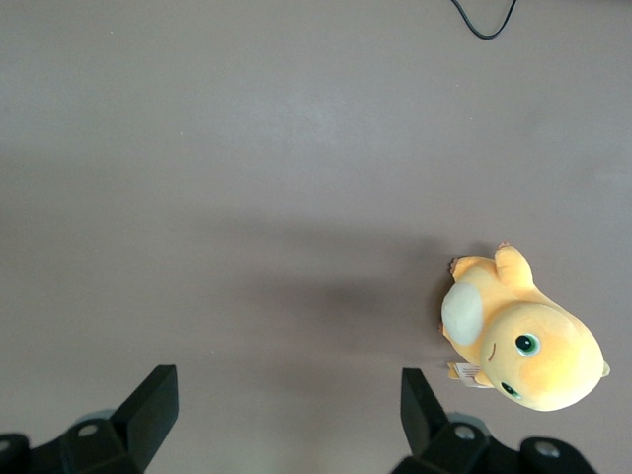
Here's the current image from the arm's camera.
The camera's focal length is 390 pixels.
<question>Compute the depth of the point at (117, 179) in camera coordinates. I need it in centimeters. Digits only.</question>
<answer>56.5</answer>
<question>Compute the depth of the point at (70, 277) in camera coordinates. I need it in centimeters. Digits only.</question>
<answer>59.4</answer>
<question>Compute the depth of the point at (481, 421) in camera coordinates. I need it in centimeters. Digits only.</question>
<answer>64.2</answer>
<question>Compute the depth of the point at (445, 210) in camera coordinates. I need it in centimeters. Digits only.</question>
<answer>57.9</answer>
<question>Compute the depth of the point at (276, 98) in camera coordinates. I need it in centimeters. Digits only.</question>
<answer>54.7</answer>
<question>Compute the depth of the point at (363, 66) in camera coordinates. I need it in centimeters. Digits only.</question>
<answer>54.1</answer>
